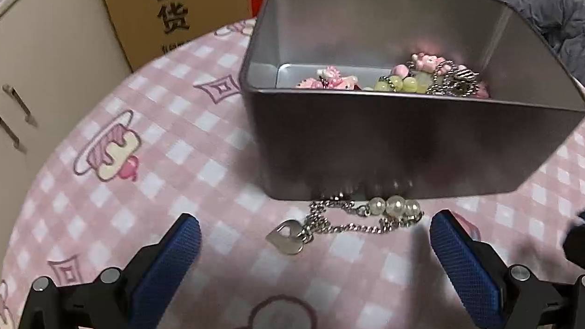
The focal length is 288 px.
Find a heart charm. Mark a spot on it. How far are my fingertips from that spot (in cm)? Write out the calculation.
Where the fingertips would meet: at (315, 209), depth ≈ 13.1 cm
Heart charm: at (290, 242), depth ≈ 11.6 cm
Forward = object depth - fingertip depth = 11.6 - 13.1 = -1.5 cm
Right of the fingertips ≈ -1.0 cm
Down from the fingertips ≈ 1.1 cm
Total distance = sqrt(forward^2 + right^2 + down^2) = sqrt((-1.5)^2 + (-1.0)^2 + 1.1^2) = 2.1 cm
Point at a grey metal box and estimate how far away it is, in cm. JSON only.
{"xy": [411, 145], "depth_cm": 9.5}
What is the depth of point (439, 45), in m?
0.167
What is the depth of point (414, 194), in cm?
12.8
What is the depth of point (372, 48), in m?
0.171
